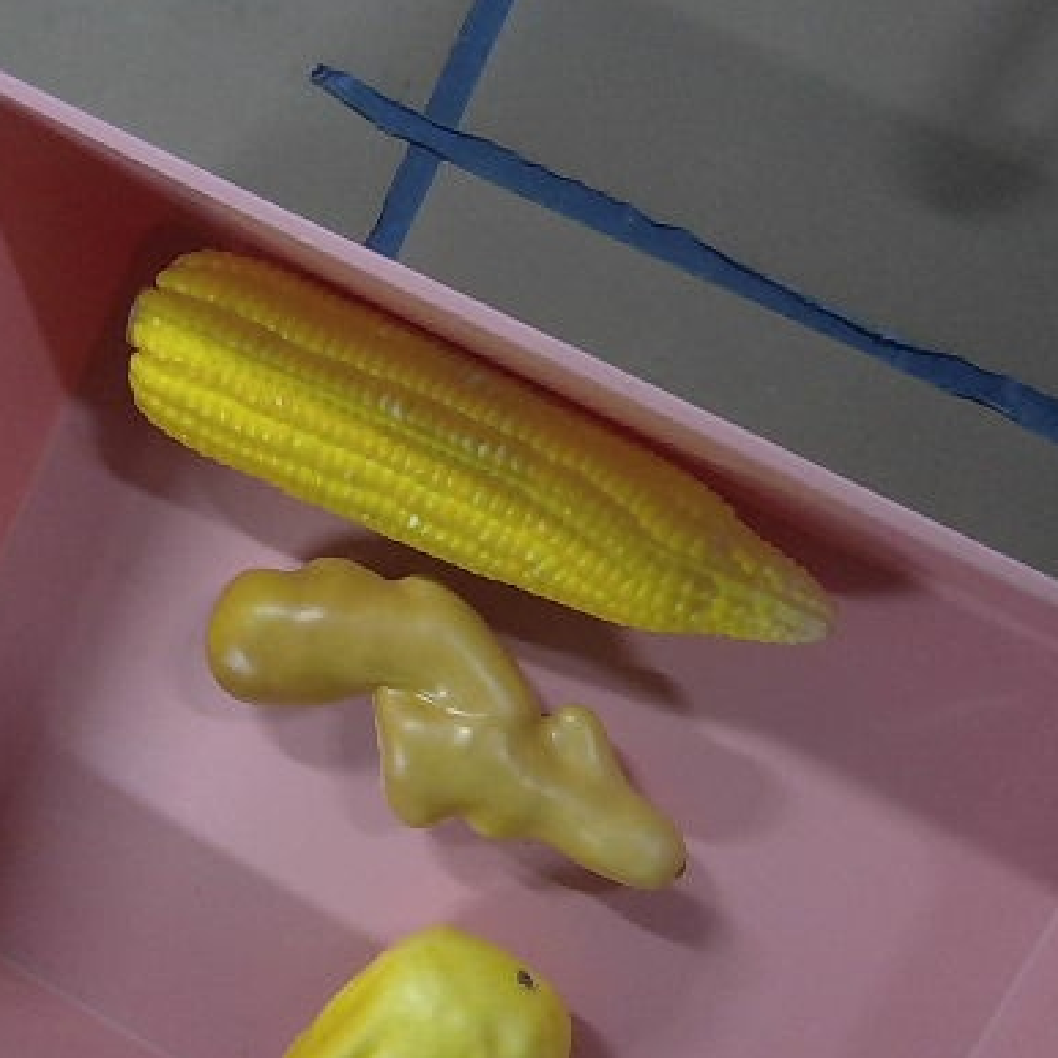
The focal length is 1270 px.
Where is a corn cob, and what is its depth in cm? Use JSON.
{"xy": [455, 449], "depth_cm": 30.0}
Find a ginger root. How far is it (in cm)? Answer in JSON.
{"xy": [441, 725], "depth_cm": 32.3}
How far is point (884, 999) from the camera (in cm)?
33.2
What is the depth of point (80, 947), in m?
0.373
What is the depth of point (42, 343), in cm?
34.0
